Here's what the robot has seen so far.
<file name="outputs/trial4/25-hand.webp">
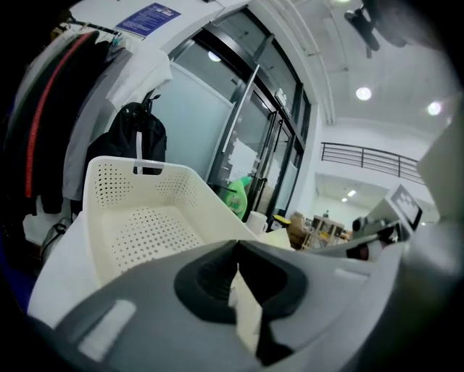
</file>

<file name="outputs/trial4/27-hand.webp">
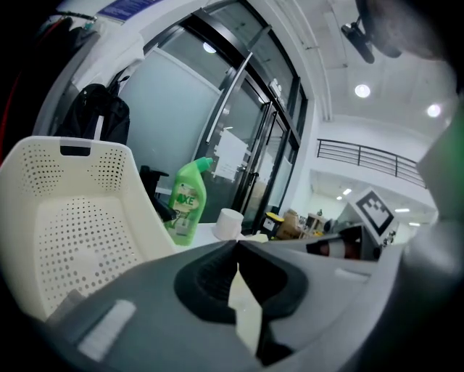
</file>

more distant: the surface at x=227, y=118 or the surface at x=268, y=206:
the surface at x=268, y=206
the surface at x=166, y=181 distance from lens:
38.0 in
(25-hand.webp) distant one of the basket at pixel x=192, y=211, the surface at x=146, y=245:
the basket at pixel x=192, y=211
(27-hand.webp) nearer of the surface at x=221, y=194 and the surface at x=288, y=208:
the surface at x=221, y=194
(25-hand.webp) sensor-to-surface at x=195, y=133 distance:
40.5 in
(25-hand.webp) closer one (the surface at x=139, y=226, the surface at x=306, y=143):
the surface at x=139, y=226
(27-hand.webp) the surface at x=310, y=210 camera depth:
152.4 in
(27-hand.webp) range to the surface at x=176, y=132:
35.4 in
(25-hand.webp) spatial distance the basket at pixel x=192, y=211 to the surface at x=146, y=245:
6.0 in
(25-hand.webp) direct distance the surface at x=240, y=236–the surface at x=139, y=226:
9.9 in
